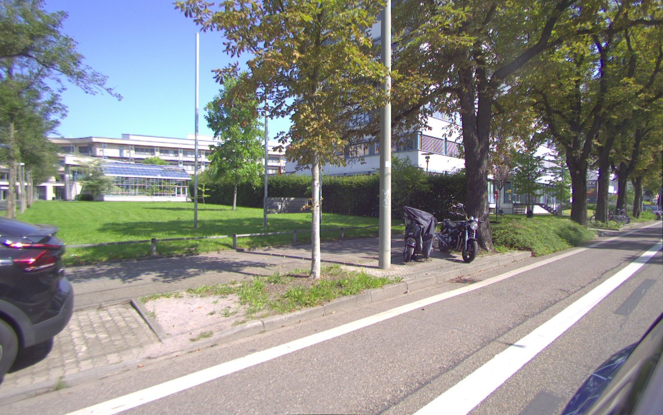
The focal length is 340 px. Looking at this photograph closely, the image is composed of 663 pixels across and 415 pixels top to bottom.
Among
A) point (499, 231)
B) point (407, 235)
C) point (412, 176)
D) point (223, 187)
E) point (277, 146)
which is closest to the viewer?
point (277, 146)

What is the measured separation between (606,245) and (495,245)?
4752 mm

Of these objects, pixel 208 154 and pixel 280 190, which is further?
pixel 280 190

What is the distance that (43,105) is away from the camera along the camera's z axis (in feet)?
45.6

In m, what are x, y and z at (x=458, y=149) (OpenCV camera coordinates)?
(5.19, -2.05, 13.52)

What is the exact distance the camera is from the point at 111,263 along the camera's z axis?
744cm

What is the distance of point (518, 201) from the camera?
126ft

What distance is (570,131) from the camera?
17.0m

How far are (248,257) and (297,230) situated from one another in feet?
15.9

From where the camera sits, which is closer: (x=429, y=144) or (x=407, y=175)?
(x=407, y=175)

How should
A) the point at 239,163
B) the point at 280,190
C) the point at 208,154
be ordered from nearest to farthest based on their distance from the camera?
the point at 208,154
the point at 239,163
the point at 280,190

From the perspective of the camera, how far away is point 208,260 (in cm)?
795

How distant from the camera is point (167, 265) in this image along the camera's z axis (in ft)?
24.1

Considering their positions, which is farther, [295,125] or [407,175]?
[407,175]

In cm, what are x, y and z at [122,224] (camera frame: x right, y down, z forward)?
(-909, 91, 1521)

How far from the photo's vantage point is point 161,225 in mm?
14888

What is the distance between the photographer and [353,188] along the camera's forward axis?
85.6ft

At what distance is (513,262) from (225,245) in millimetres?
7800

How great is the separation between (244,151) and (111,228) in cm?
1403

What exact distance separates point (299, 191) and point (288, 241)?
20.6 metres

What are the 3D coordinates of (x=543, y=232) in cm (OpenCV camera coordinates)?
(748, 95, 1183)

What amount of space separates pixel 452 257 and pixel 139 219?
16730 mm

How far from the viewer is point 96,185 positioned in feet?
152
